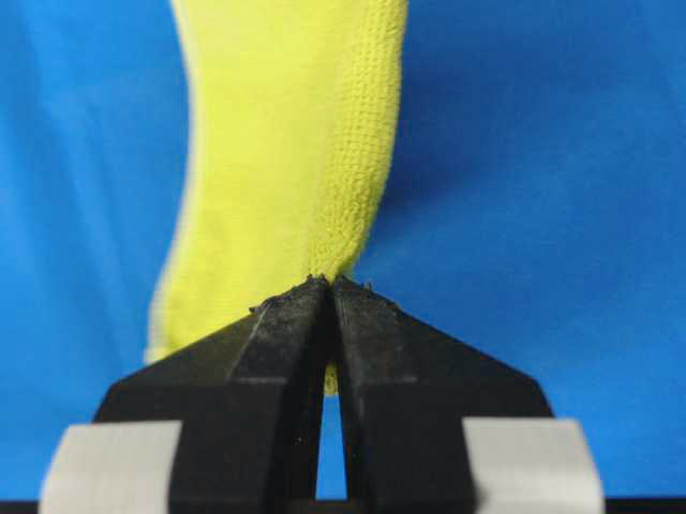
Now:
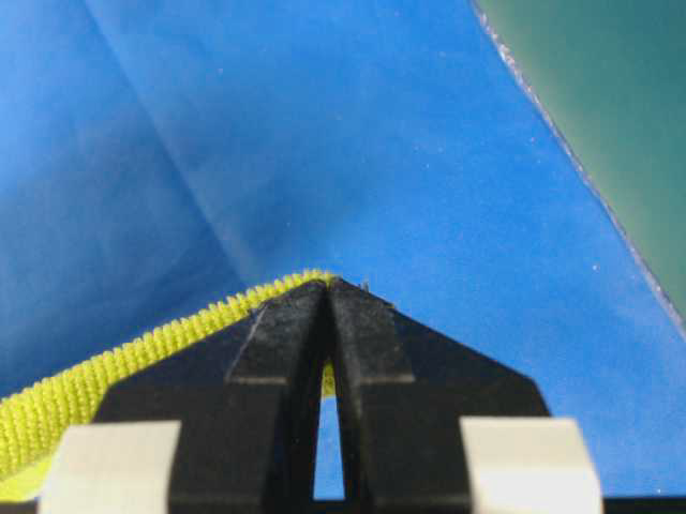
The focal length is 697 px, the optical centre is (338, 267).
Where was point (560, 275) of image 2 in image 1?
out of view
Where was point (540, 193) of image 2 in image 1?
out of view
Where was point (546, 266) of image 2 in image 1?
out of view
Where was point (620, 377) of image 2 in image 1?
out of view
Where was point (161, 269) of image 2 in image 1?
out of view
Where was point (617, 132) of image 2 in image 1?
out of view
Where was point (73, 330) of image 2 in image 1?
out of view
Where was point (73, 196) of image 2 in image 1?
out of view
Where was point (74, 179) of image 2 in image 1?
out of view
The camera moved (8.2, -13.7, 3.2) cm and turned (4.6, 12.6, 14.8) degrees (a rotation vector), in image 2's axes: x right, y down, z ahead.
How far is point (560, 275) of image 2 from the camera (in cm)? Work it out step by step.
Match in image 1: out of view, so can't triangulate
Depth by eye ≈ 32.0 cm
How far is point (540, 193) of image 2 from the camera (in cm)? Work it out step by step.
Match in image 1: out of view, so can't triangulate
Depth by eye ≈ 32.8 cm
